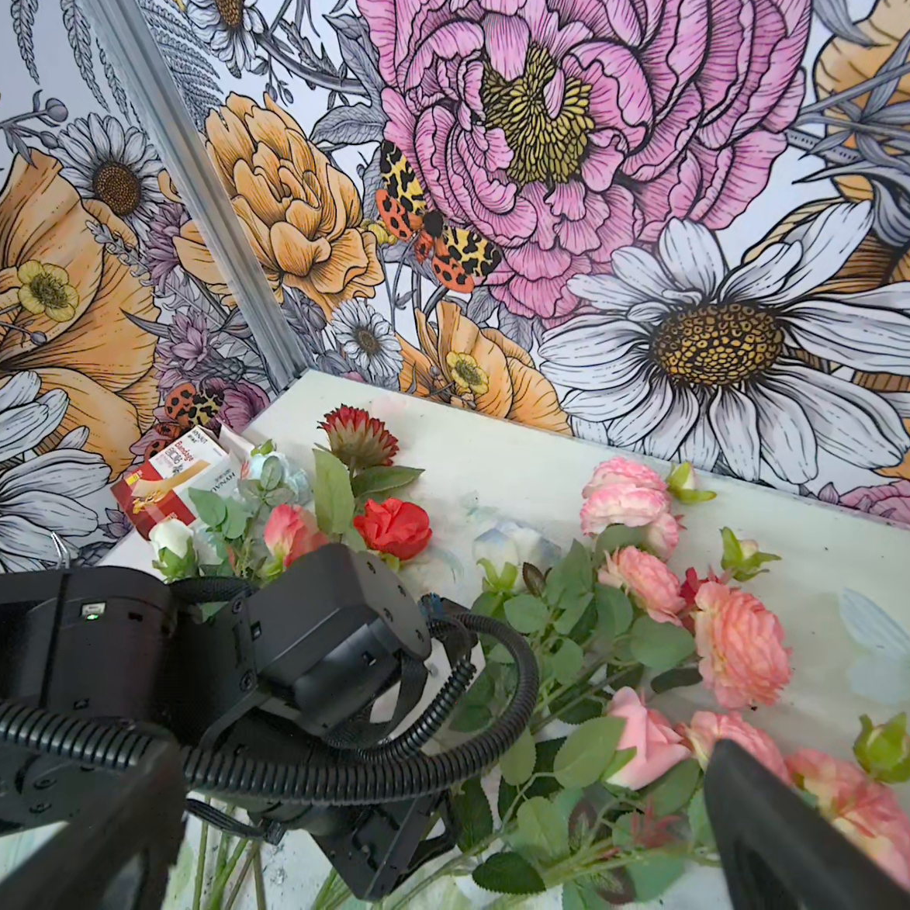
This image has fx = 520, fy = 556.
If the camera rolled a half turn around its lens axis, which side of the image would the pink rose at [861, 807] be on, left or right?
Left

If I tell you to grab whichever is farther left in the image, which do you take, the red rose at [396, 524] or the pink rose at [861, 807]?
The red rose

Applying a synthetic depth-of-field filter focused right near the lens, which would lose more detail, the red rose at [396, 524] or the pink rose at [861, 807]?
The red rose

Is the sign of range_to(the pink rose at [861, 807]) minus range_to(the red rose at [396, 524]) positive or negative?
Negative

